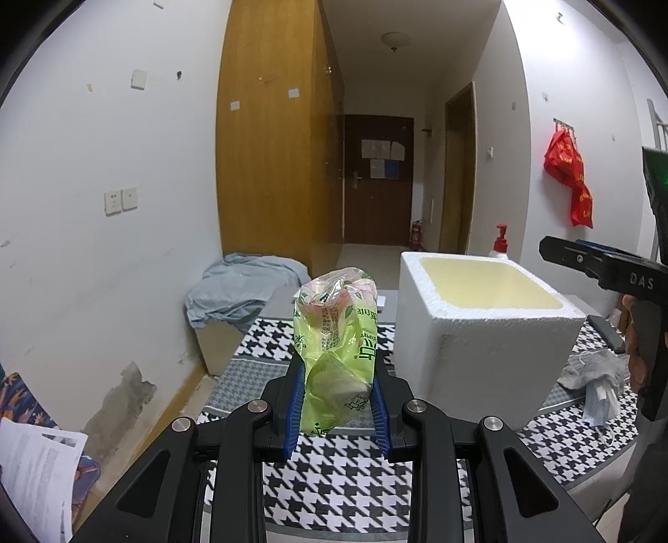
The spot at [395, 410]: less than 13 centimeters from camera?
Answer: yes
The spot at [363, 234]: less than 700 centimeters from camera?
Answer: yes
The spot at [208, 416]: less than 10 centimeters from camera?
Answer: no
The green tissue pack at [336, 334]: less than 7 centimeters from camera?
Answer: no
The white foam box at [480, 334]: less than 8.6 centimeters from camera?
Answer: no
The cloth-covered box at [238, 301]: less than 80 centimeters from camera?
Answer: no
